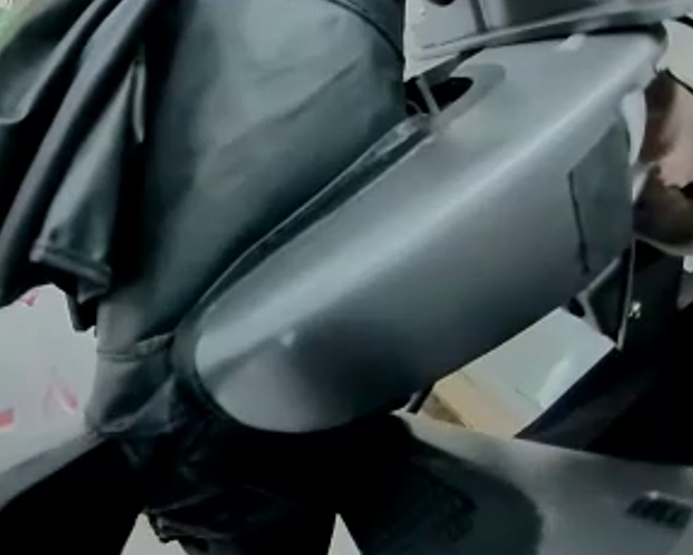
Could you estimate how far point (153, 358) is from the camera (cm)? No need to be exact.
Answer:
About 8 cm.
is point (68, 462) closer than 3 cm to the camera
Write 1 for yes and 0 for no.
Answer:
0
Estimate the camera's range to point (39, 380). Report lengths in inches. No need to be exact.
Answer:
That's 21 in.
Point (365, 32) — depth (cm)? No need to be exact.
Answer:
I'd say 8 cm.
